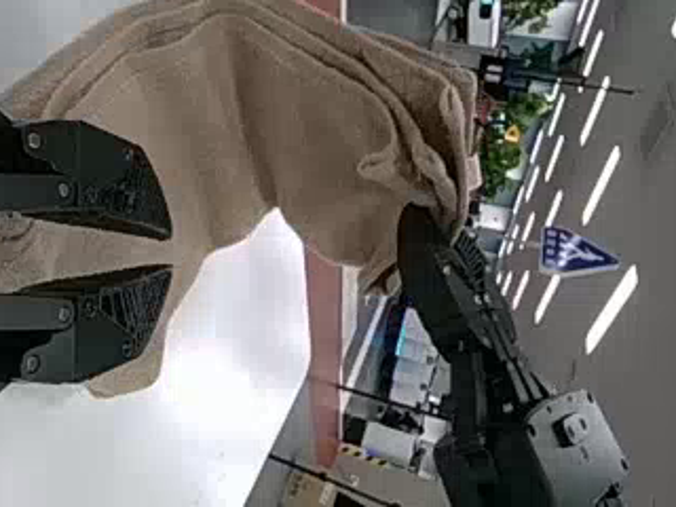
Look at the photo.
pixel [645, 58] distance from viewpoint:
5.98 metres.
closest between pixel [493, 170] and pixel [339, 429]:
Pixel [339, 429].
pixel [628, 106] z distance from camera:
6.16 metres.
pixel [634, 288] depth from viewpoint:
4.46 metres.
